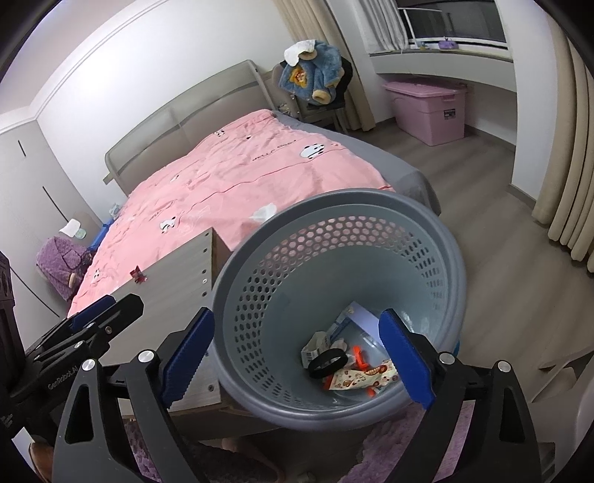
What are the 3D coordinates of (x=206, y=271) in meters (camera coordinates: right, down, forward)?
(-0.135, 0.033, 0.319)

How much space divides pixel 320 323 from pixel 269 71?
2.40 meters

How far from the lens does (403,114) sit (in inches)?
60.32

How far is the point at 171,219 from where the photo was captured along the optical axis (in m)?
0.71

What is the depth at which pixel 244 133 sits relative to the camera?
4.517 ft

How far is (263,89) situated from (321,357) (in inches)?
91.69

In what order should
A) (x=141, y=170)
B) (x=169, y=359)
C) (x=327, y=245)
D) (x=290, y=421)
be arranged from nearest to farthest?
(x=169, y=359) → (x=290, y=421) → (x=327, y=245) → (x=141, y=170)

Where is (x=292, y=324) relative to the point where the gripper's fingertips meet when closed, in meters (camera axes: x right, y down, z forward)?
(-0.009, 0.087, 0.227)

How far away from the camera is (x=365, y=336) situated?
38.4 cm

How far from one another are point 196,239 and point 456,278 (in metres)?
0.40

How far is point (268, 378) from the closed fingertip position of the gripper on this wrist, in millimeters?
150

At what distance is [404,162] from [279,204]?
0.38 meters

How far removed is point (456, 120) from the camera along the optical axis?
121.9 centimetres

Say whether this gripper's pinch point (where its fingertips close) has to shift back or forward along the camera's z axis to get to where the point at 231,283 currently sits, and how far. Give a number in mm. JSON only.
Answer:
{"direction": "forward", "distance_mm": 140}

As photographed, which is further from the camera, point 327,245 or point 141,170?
point 141,170

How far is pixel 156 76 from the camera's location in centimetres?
147.0

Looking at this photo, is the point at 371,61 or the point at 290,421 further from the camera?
the point at 371,61

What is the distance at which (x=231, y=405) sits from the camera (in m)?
0.18

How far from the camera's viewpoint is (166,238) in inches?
24.84

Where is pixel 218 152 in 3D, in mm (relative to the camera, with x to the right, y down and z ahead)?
(-483, -588, 1240)

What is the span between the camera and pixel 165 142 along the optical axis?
180.7cm

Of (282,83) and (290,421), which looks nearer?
(290,421)

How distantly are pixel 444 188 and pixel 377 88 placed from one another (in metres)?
1.30

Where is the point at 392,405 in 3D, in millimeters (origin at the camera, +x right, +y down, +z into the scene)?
(59, 97, 108)

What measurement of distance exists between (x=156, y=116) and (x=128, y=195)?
0.89 metres

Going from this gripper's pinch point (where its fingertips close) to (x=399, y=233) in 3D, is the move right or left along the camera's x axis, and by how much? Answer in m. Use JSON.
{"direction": "right", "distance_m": 0.120}

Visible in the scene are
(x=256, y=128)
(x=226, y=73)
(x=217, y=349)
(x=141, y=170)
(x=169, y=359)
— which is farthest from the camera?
(x=141, y=170)
